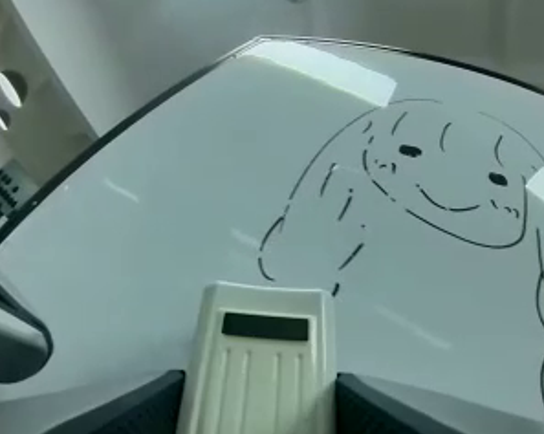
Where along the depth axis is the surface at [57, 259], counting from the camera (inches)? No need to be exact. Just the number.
6
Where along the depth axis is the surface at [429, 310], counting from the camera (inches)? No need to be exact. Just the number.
5
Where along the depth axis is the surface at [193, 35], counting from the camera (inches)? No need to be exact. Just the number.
66
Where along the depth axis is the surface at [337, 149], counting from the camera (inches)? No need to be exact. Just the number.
8
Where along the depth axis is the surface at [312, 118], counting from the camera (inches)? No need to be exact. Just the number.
10
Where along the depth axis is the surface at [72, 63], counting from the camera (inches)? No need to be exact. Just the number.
68
